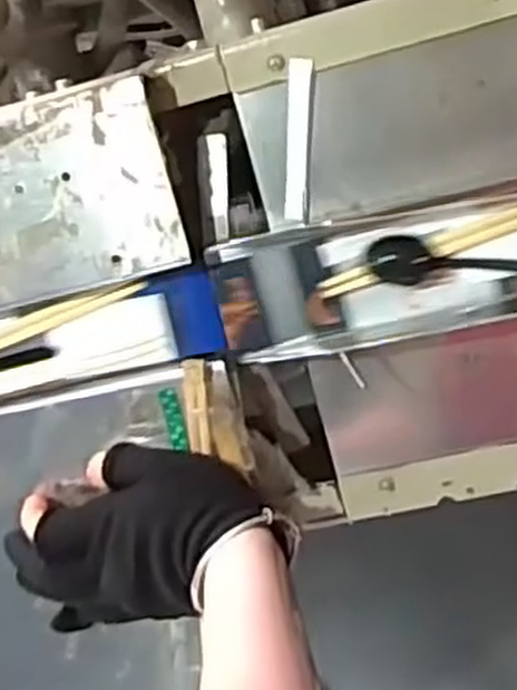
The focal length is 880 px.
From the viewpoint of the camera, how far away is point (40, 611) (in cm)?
60.1

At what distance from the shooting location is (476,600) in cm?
156.7

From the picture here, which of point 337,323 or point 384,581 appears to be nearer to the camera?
point 337,323

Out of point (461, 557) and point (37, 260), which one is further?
point (461, 557)

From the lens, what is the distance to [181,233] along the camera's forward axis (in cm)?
50.8

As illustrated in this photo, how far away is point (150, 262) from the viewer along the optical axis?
0.516 m

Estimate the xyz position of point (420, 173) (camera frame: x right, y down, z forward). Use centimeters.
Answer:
(9.2, -9.7, 48.7)

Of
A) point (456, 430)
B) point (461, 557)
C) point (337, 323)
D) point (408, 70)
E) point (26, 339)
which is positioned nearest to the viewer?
point (408, 70)

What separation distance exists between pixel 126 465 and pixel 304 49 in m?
0.259

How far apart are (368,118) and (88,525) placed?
0.277 meters

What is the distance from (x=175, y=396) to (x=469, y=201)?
20.5cm

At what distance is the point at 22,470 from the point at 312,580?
1105 millimetres

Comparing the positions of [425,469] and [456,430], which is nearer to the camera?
[425,469]

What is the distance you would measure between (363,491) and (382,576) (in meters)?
1.111

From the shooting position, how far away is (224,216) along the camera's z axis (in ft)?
1.722

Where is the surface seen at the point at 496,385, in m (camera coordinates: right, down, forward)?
(0.198, 0.033, 0.732)

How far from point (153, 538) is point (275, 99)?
0.254m

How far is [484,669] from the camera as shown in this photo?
1.561 m

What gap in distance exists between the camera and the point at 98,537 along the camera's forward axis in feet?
1.749

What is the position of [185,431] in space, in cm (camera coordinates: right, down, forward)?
(-4.1, 4.9, 54.1)

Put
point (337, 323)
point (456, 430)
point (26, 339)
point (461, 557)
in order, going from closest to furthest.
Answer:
point (337, 323), point (26, 339), point (456, 430), point (461, 557)

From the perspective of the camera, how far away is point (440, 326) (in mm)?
503

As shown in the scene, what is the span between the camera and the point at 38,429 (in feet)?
1.849
